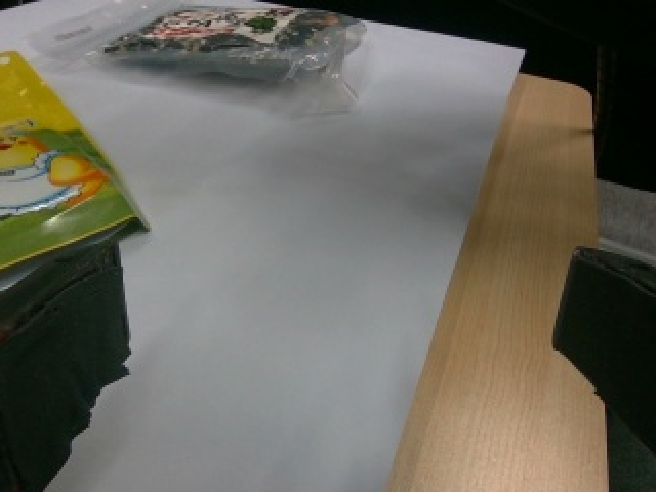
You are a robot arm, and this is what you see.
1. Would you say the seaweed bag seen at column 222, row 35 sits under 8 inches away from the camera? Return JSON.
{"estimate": false}
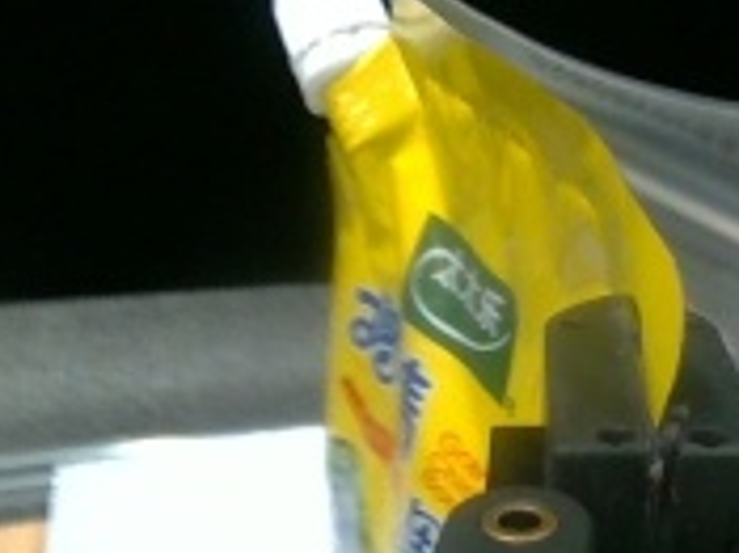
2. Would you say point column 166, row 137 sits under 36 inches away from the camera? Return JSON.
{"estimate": false}
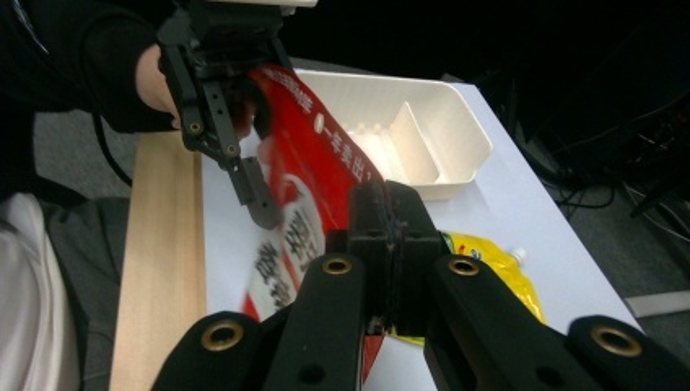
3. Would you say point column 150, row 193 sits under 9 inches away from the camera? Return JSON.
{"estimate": false}
